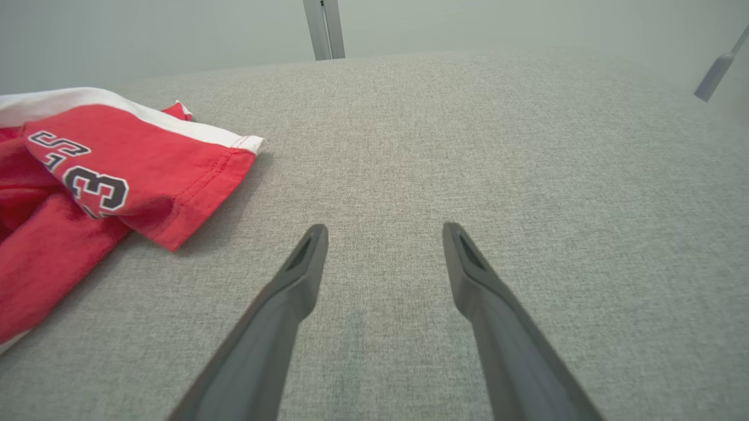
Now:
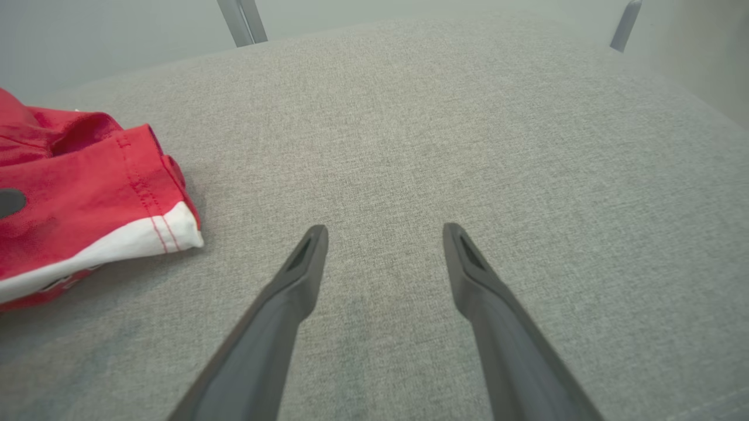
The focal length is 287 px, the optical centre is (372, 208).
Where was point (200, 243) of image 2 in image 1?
hidden
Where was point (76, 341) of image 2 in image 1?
[172, 340]
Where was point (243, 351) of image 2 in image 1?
on the gripper
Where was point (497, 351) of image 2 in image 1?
on the gripper
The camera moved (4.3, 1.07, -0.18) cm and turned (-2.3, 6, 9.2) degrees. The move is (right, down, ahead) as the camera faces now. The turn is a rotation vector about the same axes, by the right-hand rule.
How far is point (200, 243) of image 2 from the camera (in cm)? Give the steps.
Match in image 1: hidden, so can't triangulate
Depth ≈ 14.6 cm
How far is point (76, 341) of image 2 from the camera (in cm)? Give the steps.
Match in image 1: (172, 340)
Lens distortion: too large to triangulate
Depth ≈ 13.0 cm
